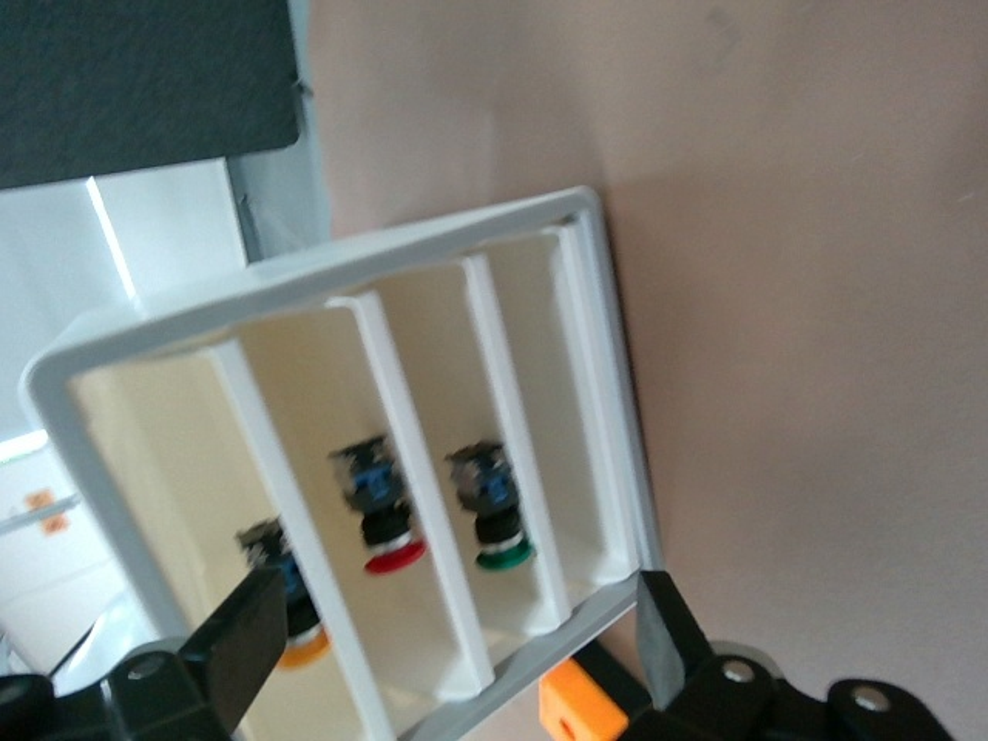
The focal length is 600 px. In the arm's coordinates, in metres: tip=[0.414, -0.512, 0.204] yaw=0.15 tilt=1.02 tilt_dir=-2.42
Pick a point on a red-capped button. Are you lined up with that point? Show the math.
Red-capped button: pixel (395, 558)
Going straight down, the gripper lands at: (848, 360)
Offset right in the picture: about -0.141 m
Offset up in the picture: about -0.137 m
Picture right, in the arm's axes = (cos(yaw), sin(yaw)) = (cos(0.15), sin(0.15)) = (0.989, 0.149)
Picture up, in the arm's axes = (-sin(yaw), cos(yaw)) = (-0.149, 0.989)
Move = offset right * picture right + offset up * picture up = -0.141 * (0.989, 0.149) + (-0.137) * (-0.149, 0.989) = (-0.119, -0.157) m
Target = tip + move = (0.414, -0.512) + (-0.119, -0.157) = (0.295, -0.669) m
Distance to move = sqrt((-0.119)^2 + (-0.157)^2) = 0.197 m
Lined up (within 0.02 m)? 0.197 >= 0.02, so no
